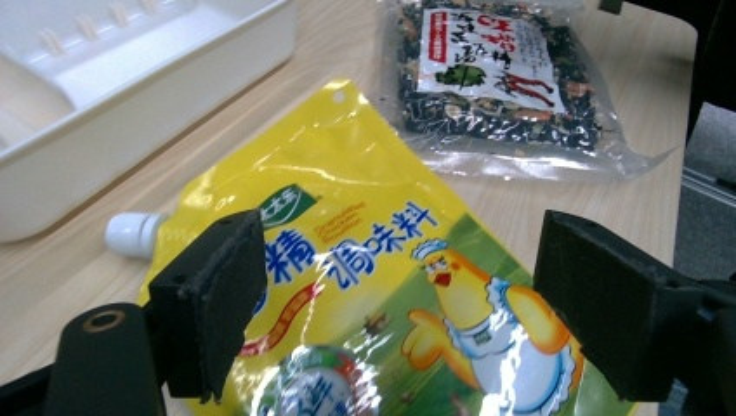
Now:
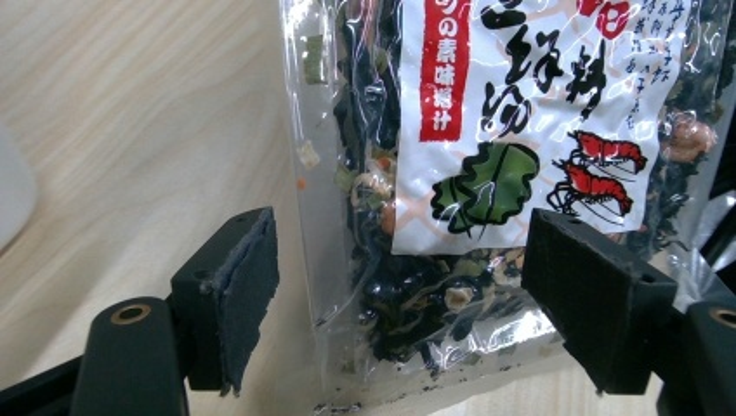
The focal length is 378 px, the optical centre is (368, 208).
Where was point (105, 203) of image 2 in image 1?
[317, 59]
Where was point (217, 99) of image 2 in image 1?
[370, 28]
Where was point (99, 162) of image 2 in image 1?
[314, 46]
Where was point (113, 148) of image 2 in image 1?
[320, 42]
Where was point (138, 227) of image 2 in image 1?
[331, 69]
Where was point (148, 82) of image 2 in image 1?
[336, 21]
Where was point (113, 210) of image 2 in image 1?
[320, 62]
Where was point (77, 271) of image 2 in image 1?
[305, 79]
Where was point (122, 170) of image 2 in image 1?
[324, 50]
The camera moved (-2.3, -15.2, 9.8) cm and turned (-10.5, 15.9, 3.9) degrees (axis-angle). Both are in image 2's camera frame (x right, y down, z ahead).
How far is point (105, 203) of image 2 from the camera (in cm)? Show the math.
In image 1: (317, 59)
Lens distortion: small
Without the rotation = (317, 59) rotated by (10.5, -15.9, -3.9) degrees = (176, -39)
Shift in y = -39 - 203 = -242 px
Pixels from centre = -39 - 208 = -247 px
Depth = (focal length * move down - pixels from centre * move ahead) / shift = (378 * (-15.2) - (-247) * 9.8) / (-242) = (-5745.6 - (-2420.6)) / (-242) = -3325 / (-242) = 13.7 cm
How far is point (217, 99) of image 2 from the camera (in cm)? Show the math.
In image 1: (370, 28)
Lens distortion: small
Without the rotation = (370, 28) rotated by (10.5, -15.9, -3.9) degrees = (239, -74)
Shift in y = -74 - 99 = -173 px
Pixels from centre = -74 - 208 = -282 px
Depth = (focal length * move down - pixels from centre * move ahead) / shift = (378 * (-15.2) - (-282) * 9.8) / (-173) = (-5745.6 - (-2763.6)) / (-173) = -2982 / (-173) = 17.2 cm
